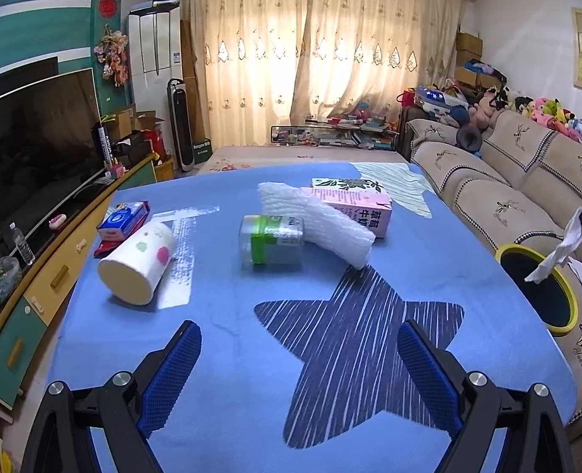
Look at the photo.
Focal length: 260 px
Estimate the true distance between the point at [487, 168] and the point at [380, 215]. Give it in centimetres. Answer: 177.2 centimeters
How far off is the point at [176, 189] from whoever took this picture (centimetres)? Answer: 44.3 centimeters
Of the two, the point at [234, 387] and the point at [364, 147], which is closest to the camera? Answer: The point at [234, 387]
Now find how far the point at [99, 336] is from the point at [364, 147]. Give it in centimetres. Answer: 254.3 centimeters
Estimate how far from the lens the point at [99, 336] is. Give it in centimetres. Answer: 21.1 centimeters
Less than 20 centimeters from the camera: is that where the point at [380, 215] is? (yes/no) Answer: No
